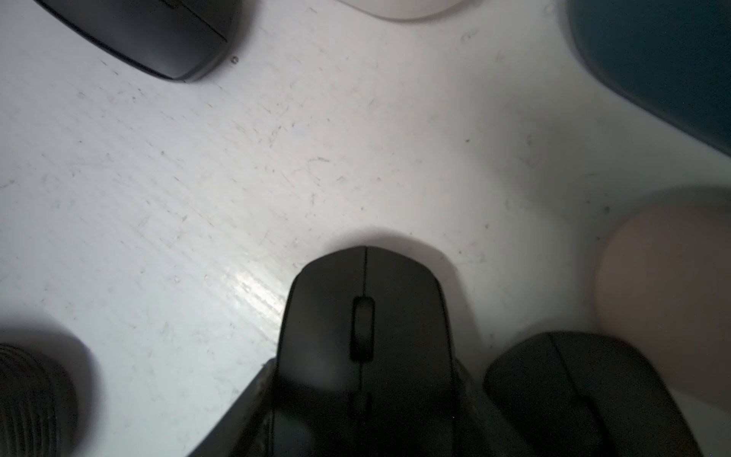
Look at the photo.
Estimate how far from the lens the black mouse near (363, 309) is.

8.1 cm.

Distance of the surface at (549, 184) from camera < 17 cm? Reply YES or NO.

YES.

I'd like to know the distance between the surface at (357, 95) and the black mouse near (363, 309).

7.7 cm.

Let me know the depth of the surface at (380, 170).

10.2 cm.

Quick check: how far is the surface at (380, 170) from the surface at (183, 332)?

10.4 cm.

